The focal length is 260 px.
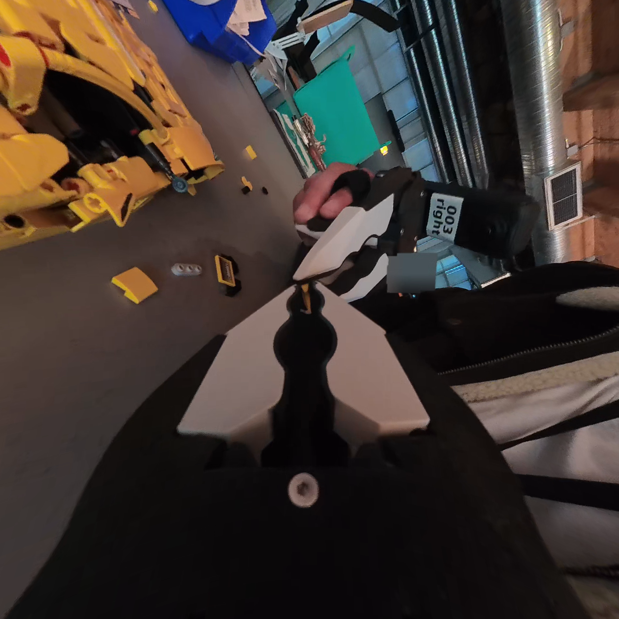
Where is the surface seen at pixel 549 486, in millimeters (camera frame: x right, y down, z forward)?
(190, 139, 205)

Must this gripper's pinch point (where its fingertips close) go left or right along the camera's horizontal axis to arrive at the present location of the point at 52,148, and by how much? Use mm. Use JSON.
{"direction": "left", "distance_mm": 85}

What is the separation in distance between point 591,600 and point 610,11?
4.61 metres

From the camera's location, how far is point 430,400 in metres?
0.07

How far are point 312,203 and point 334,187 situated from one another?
0.070ft

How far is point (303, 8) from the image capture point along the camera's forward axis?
2.26 meters

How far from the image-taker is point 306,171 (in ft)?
2.37

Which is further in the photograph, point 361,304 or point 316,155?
point 316,155

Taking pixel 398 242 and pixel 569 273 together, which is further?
pixel 569 273

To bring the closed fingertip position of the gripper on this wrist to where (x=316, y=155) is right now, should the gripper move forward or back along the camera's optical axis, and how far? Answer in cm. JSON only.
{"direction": "forward", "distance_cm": 88.1}

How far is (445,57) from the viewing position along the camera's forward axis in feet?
14.68

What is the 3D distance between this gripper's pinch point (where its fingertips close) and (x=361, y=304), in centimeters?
25.2

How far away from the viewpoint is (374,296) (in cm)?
39.7

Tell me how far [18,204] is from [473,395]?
0.34 metres

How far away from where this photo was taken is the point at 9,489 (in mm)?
82

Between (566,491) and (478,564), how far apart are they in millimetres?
252

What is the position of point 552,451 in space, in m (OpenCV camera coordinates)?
(0.204, 0.119, 0.218)

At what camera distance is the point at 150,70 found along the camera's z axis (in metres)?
0.17

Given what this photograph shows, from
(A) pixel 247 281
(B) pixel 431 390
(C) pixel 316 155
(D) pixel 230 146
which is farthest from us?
(C) pixel 316 155

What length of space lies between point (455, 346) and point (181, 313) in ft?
0.98

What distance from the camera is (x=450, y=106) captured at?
4.73m

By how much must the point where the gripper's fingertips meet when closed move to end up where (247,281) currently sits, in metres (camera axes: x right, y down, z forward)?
(-0.059, -0.012, 0.095)

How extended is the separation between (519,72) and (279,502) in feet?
13.74

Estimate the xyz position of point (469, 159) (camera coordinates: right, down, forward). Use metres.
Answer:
(3.033, -2.832, 4.911)

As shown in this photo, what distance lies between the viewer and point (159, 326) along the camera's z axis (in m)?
0.15

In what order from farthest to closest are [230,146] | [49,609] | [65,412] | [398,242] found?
1. [230,146]
2. [398,242]
3. [65,412]
4. [49,609]

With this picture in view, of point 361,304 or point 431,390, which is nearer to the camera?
point 431,390
